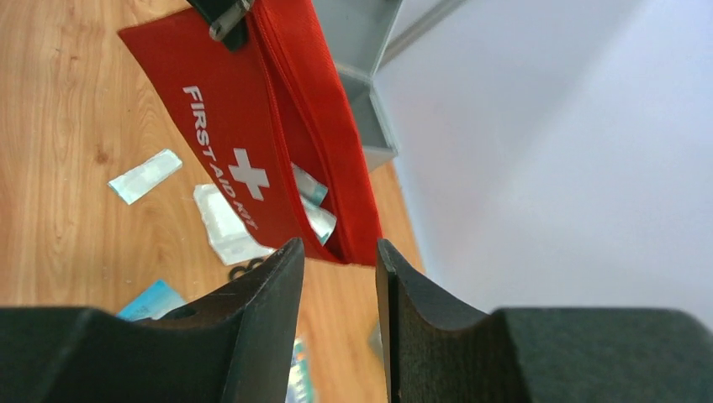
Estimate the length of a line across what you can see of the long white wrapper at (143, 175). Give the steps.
Physical span: about 8.6 cm
Endpoints: (117, 194), (174, 154)
Apparent span = sqrt((174 - 117)^2 + (194 - 154)^2) = 70 px
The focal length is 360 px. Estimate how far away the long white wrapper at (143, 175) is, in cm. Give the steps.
Depth = focal length * physical span / apparent span = 360 * 8.6 / 70 = 44.2 cm
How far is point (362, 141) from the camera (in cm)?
69.7
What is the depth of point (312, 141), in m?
0.217
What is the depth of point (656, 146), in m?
0.560
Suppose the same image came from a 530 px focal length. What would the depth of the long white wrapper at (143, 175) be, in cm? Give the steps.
Depth = focal length * physical span / apparent span = 530 * 8.6 / 70 = 65.1 cm
